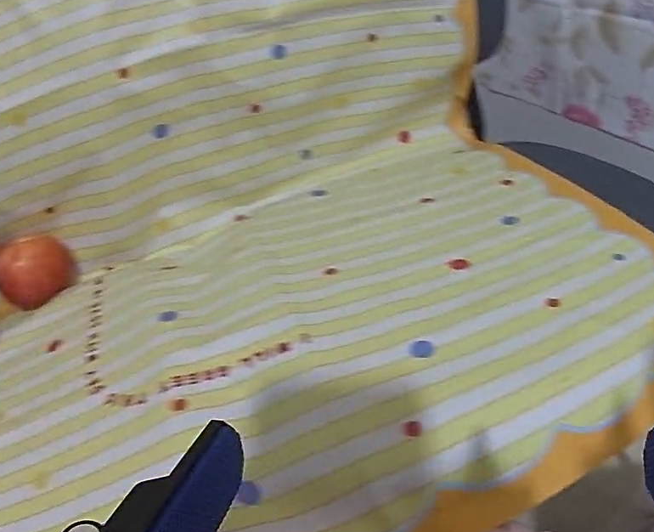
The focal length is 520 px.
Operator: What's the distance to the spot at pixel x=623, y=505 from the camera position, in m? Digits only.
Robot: 0.620
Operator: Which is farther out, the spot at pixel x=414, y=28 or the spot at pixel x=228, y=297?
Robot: spot at pixel x=414, y=28
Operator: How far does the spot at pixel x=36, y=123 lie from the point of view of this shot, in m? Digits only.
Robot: 0.426
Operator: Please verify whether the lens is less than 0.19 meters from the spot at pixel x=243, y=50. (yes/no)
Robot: no
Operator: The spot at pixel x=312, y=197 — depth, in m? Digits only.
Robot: 0.530
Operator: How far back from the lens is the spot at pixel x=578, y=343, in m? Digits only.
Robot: 0.301
